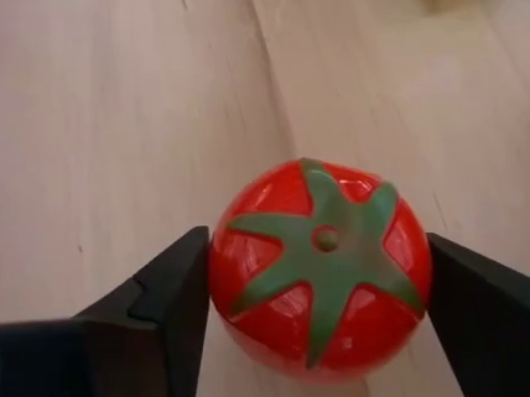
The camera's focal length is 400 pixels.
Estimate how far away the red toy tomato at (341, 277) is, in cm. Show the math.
Physical span ≈ 5.0 cm
Endpoints: (212, 245), (428, 299)
Apparent span = √((428 − 212)² + (299 − 245)²) = 223 px
Distance = focal length × physical span / apparent span = 400 × 5.0 / 223 = 9.0 cm
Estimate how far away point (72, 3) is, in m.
0.194
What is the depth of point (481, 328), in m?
0.081
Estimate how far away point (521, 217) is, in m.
0.138
